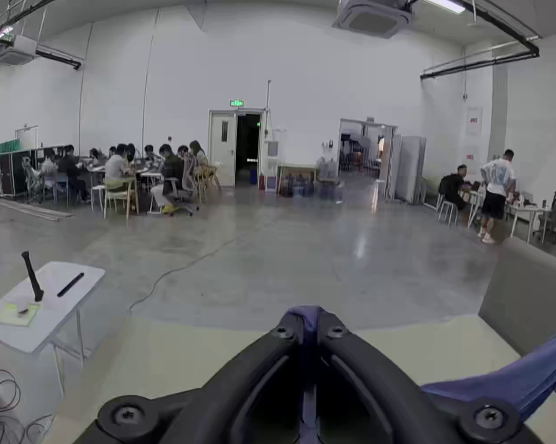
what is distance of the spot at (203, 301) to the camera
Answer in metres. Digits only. 2.03
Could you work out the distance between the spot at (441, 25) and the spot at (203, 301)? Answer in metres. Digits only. 8.22
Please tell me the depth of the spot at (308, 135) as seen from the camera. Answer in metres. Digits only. 6.26
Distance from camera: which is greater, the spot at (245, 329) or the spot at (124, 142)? spot at (124, 142)
